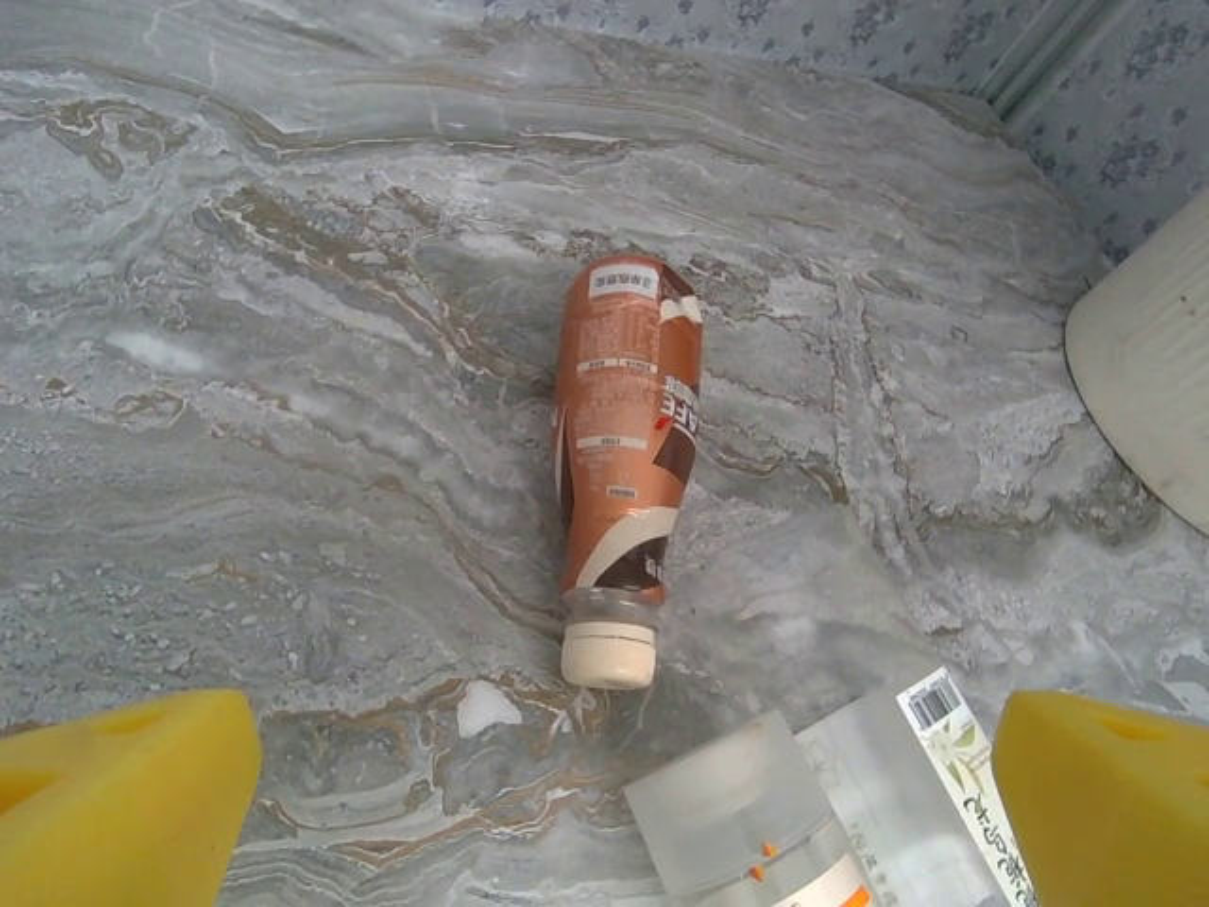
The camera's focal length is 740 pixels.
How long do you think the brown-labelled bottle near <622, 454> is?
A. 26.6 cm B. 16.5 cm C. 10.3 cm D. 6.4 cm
B. 16.5 cm

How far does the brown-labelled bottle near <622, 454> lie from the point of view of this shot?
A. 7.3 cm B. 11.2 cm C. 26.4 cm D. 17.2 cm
C. 26.4 cm

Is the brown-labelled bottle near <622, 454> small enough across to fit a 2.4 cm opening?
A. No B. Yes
A. No

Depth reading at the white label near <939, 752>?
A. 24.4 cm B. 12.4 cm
A. 24.4 cm

